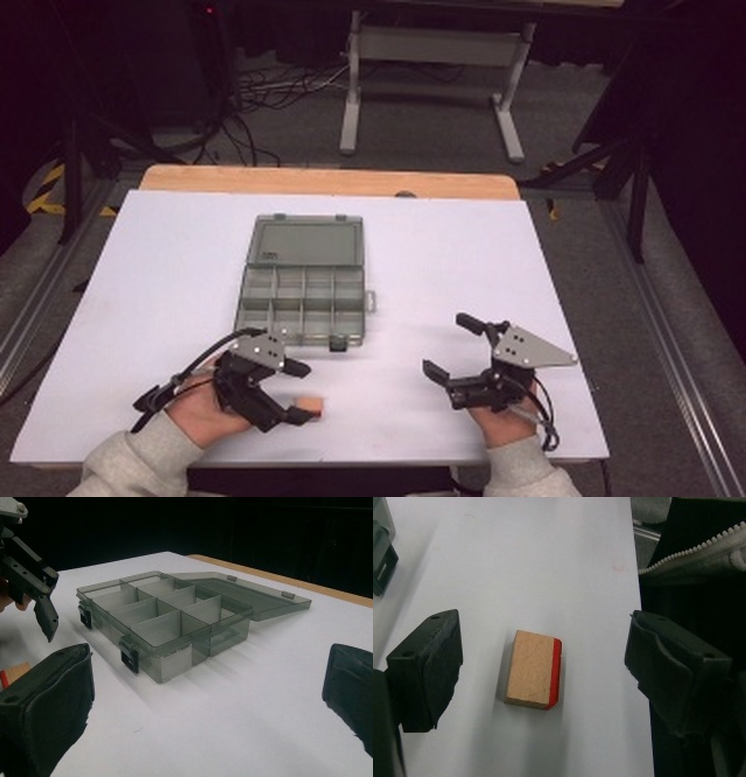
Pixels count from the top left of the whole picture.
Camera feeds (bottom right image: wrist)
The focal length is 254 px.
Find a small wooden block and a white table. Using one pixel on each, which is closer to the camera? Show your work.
Small wooden block: at (530, 668), depth ~ 12.4 cm
White table: at (525, 554), depth ~ 17.7 cm
Comparison: 12.4 < 17.7
Closer to the camera: small wooden block
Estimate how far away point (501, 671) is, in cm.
13.8
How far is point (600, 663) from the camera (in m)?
0.151
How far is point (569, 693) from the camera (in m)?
0.140
